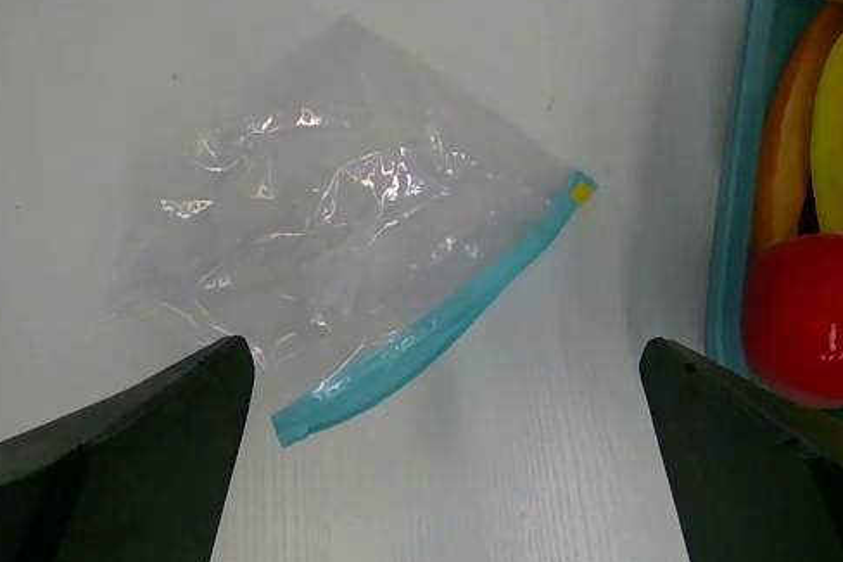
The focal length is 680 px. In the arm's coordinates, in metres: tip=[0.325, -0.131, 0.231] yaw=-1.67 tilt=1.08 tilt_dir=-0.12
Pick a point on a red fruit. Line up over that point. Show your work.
Red fruit: pixel (831, 322)
Going straight down, the gripper lands at: (435, 393)
Error right in the picture ~ 0.166 m
Error up in the picture ~ 0.028 m
Picture right, in the arm's axes = (cos(yaw), sin(yaw)) = (cos(-1.67), sin(-1.67)) = (-0.099, -0.995)
Picture up, in the arm's axes = (-sin(yaw), cos(yaw)) = (0.995, -0.099)
Move = error right * picture right + error up * picture up = 0.166 * (-0.099, -0.995) + 0.028 * (0.995, -0.099) = (0.011, -0.168) m
New position = tip + move = (0.325, -0.131) + (0.011, -0.168) = (0.336, -0.299) m
Distance to move = sqrt(0.011**2 + (-0.168)**2) = 0.168 m
Already lined up (within 0.02 m)? 0.168 >= 0.02, so no
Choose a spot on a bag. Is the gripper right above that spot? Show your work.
Bag: pixel (356, 206)
Going straight down, the gripper lands at: (435, 393)
Error right in the picture ~ -0.046 m
Error up in the picture ~ 0.103 m
Picture right, in the arm's axes = (cos(yaw), sin(yaw)) = (cos(-1.67), sin(-1.67)) = (-0.099, -0.995)
Picture up, in the arm's axes = (-sin(yaw), cos(yaw)) = (0.995, -0.099)
Move = error right * picture right + error up * picture up = -0.046 * (-0.099, -0.995) + 0.103 * (0.995, -0.099) = (0.107, 0.036) m
New position = tip + move = (0.325, -0.131) + (0.107, 0.036) = (0.432, -0.095) m
Distance to move = sqrt(0.107**2 + 0.036**2) = 0.113 m
Lined up (within 0.02 m)? 0.113 >= 0.02, so no
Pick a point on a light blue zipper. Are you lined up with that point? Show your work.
Light blue zipper: pixel (441, 322)
Going straight down, the gripper lands at: (435, 393)
Error right in the picture ~ 0.002 m
Error up in the picture ~ 0.037 m
Picture right, in the arm's axes = (cos(yaw), sin(yaw)) = (cos(-1.67), sin(-1.67)) = (-0.099, -0.995)
Picture up, in the arm's axes = (-sin(yaw), cos(yaw)) = (0.995, -0.099)
Move = error right * picture right + error up * picture up = 0.002 * (-0.099, -0.995) + 0.037 * (0.995, -0.099) = (0.037, -0.006) m
New position = tip + move = (0.325, -0.131) + (0.037, -0.006) = (0.362, -0.137) m
Distance to move = sqrt(0.037**2 + (-0.006)**2) = 0.037 m
Lined up (within 0.02 m)? 0.037 >= 0.02, so no
